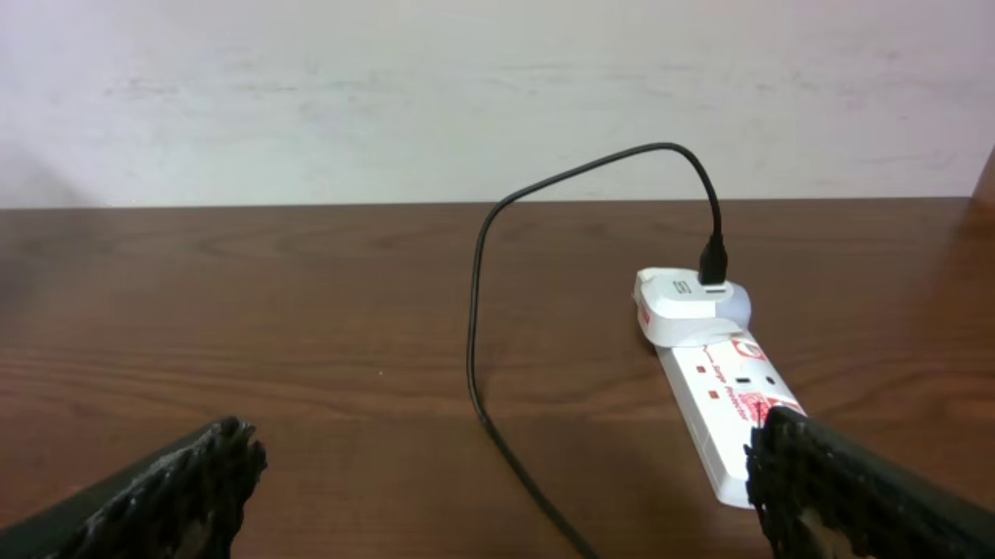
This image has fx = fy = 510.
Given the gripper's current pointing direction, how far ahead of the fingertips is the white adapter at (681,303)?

22.1 centimeters.

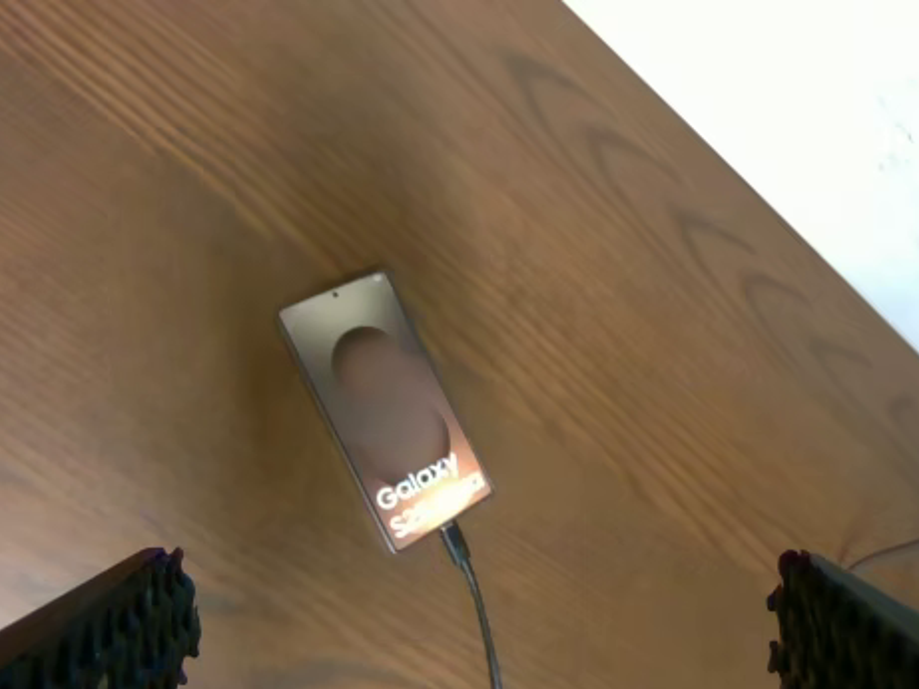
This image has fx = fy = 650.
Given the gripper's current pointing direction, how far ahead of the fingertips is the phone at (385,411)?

27.2 centimeters.

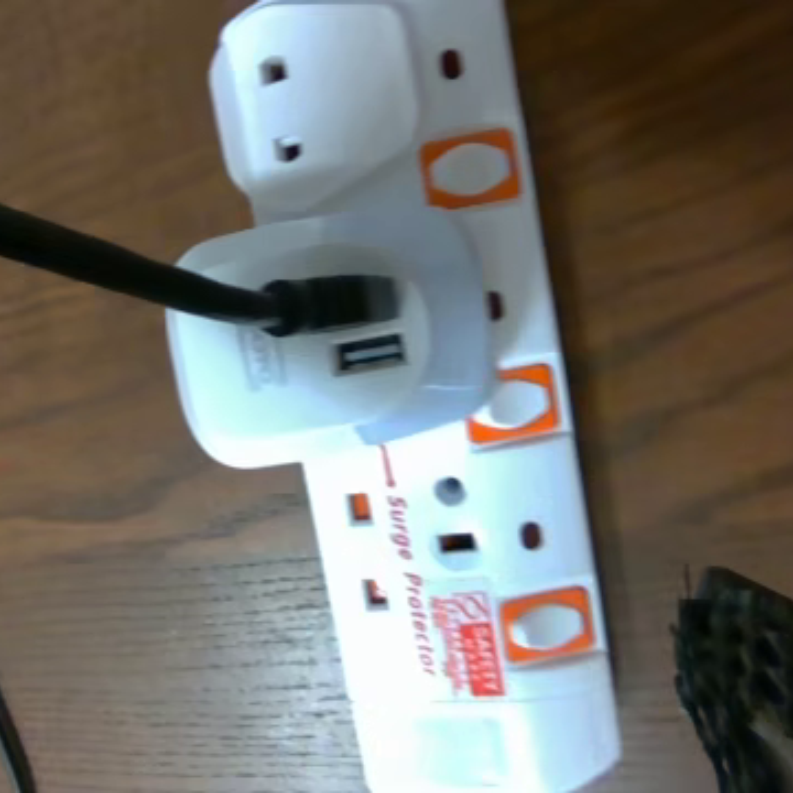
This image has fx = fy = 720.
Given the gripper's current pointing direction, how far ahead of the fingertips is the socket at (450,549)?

7.2 centimeters.

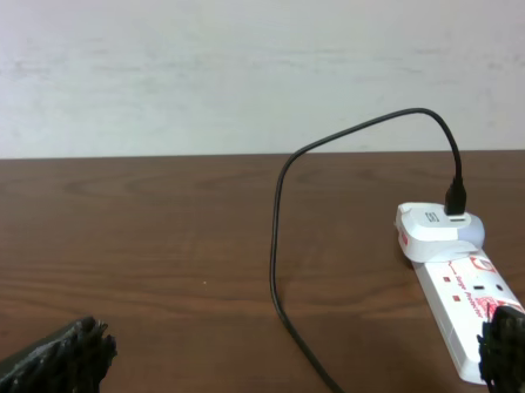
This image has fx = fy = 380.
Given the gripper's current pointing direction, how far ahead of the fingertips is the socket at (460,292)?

17.3 centimeters.

